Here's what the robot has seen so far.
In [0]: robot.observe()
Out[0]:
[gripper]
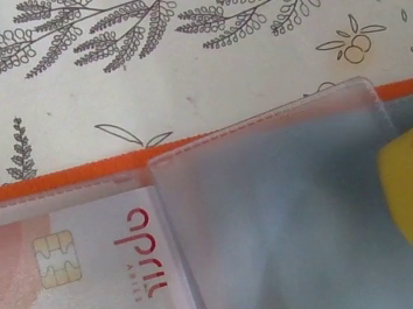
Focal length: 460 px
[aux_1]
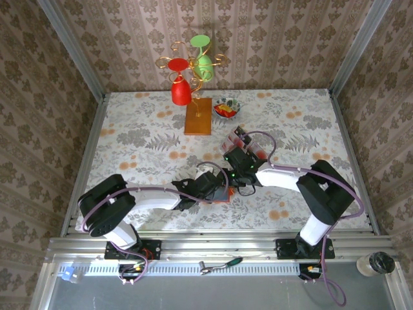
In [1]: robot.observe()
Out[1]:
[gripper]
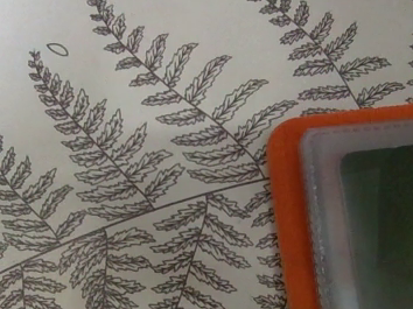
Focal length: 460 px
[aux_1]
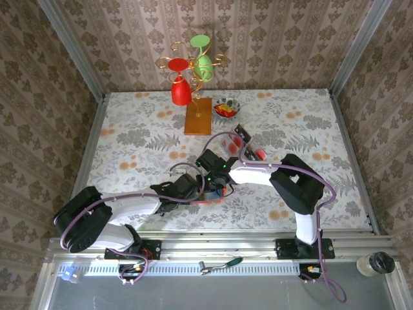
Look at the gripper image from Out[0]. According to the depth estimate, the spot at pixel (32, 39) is 4 inches from the camera.
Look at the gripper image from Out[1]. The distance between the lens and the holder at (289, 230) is 4 inches.
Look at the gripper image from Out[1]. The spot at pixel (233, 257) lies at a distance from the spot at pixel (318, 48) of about 2 inches.
